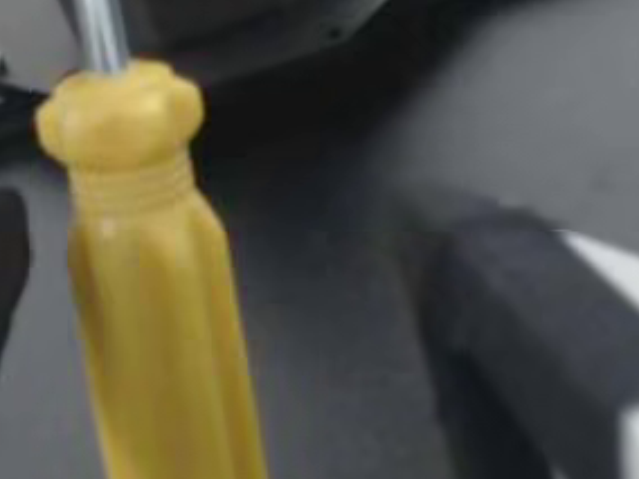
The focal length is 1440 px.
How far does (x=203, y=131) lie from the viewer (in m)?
0.549

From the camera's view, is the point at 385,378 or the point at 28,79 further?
the point at 28,79

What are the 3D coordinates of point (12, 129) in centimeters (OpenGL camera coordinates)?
(-12.5, 4.5, -57.7)

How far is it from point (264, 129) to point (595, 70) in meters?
0.121

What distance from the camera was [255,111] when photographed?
0.550 m

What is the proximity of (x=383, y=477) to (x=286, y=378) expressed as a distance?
5.2 centimetres

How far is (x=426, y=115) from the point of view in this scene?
1.705 feet

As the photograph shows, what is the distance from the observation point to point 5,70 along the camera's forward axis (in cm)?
56.5

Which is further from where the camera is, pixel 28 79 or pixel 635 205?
pixel 28 79

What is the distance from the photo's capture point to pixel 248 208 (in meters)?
0.502

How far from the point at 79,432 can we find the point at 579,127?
195 mm

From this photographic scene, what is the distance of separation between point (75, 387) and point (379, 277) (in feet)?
0.334

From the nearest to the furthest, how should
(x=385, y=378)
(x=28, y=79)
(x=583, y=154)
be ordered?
(x=385, y=378) → (x=583, y=154) → (x=28, y=79)

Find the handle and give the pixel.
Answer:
[158,399]

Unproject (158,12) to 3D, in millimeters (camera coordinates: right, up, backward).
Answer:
(-60, 86, -537)

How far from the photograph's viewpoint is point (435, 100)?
0.526 meters

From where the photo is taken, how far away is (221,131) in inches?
21.47

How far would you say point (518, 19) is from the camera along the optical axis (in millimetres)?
555
